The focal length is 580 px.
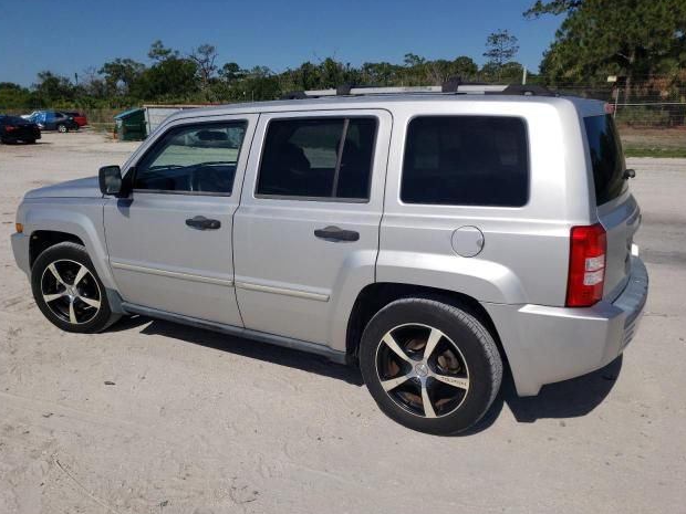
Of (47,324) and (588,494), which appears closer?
(588,494)

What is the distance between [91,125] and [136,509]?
5291cm

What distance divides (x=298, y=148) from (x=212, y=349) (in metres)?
1.78

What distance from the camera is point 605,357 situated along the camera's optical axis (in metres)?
2.87

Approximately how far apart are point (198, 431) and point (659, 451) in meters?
2.53

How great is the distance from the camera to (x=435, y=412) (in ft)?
10.6

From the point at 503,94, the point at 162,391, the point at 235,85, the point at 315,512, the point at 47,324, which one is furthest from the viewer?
the point at 235,85

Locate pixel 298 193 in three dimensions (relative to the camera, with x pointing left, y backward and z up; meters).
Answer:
(0.27, -3.51, 0.38)

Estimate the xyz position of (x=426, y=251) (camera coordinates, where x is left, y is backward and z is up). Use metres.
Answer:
(-0.44, -3.04, 0.03)

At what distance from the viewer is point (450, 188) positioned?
3052 millimetres

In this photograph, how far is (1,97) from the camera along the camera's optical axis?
7187 centimetres

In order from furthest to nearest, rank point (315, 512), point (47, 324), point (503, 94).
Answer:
point (47, 324)
point (503, 94)
point (315, 512)

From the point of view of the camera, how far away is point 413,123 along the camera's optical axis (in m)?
3.15

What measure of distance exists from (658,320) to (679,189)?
8574mm

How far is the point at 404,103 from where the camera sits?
3.19m

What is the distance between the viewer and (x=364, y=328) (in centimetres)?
350

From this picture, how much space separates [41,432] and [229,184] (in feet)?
6.05

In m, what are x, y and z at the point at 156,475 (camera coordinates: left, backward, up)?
(0.94, -2.92, -1.11)

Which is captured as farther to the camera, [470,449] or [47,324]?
[47,324]

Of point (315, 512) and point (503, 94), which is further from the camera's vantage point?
point (503, 94)

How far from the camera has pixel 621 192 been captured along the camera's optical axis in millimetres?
3323

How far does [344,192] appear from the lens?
10.9 feet

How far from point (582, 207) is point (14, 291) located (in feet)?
17.8
